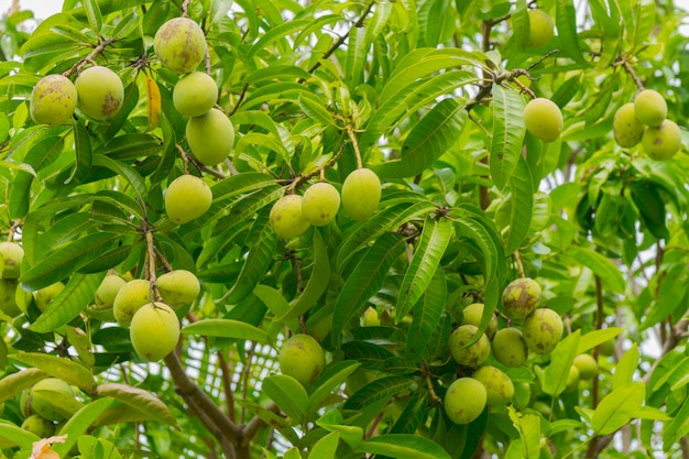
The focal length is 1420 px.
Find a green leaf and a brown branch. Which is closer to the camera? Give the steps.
Green leaf: at (365, 279), depth ≈ 204.6 cm
Brown branch: at (203, 403), depth ≈ 253.2 cm
Comparison: 204.6 < 253.2
Closer to the camera: green leaf
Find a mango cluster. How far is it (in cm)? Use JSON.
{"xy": [500, 347], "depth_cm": 218.0}
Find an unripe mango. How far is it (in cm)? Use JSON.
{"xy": [154, 330], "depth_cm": 178.7}
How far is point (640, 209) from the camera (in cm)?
288.4
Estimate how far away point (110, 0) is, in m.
2.111
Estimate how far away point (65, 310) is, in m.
2.109
